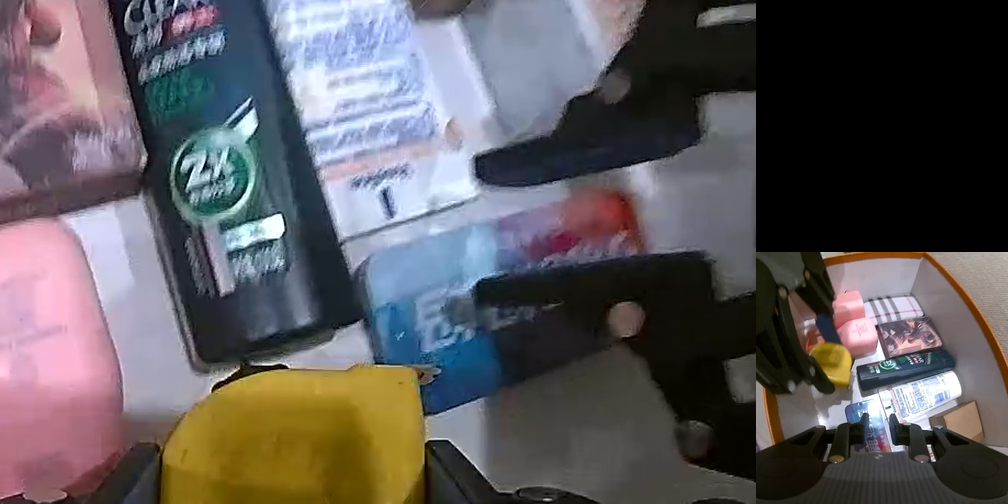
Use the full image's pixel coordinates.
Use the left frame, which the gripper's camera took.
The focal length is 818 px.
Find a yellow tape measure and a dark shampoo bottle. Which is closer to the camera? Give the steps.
Yellow tape measure: at (297, 501), depth: about 11.7 cm
Dark shampoo bottle: at (211, 81), depth: about 17.4 cm
Depths: 11.7 < 17.4
Closer to the camera: yellow tape measure
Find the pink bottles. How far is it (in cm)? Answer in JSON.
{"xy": [0, 346], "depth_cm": 14.0}
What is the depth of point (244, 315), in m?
0.169
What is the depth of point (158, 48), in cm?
17.7
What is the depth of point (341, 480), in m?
0.117
